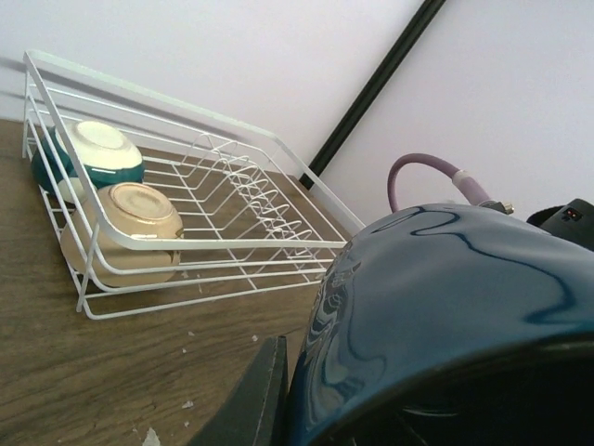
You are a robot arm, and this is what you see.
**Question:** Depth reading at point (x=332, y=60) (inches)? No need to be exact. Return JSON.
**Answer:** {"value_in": 29}

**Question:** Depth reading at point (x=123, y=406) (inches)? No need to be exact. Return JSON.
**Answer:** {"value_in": 11}

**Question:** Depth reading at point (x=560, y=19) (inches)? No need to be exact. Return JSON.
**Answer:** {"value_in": 26}

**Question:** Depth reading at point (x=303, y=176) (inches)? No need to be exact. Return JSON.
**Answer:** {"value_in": 39}

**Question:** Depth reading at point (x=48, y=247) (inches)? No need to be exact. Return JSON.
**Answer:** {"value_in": 14}

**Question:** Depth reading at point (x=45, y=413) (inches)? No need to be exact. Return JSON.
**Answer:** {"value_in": 10}

